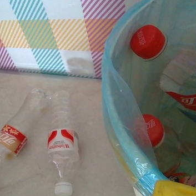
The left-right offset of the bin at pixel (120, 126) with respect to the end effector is 3.3 cm right.
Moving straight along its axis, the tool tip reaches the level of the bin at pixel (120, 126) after 5.9 cm.
